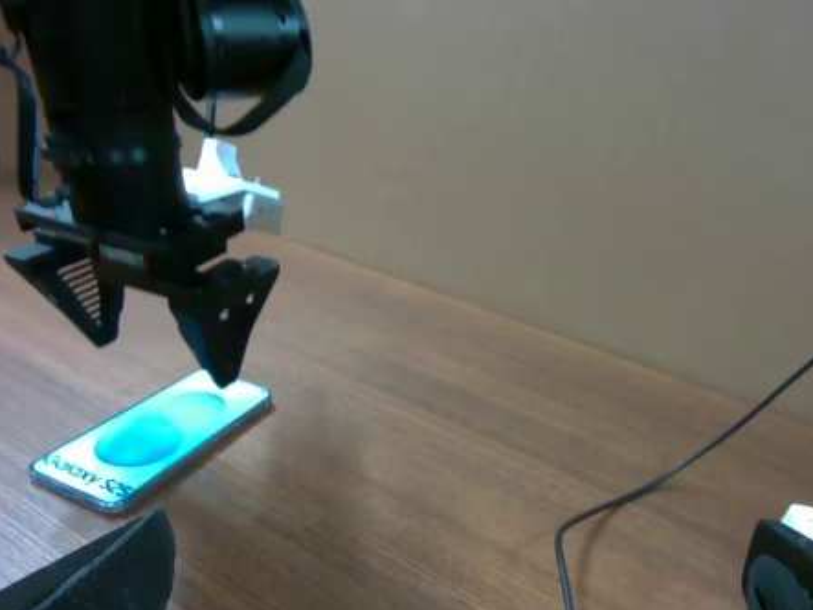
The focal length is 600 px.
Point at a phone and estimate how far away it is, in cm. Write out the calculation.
Position in the image: (122, 458)
Edges: (63, 495), (258, 386)
Size in the image = √((258 - 63)² + (495 - 386)²) = 223 px
Real size ≈ 14.4 cm
Distance = focal length · real size / size in the image = 600 · 14.4 / 223 = 38.7 cm
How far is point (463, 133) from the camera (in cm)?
63.8
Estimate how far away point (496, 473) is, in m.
0.417
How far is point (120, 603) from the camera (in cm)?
8.0
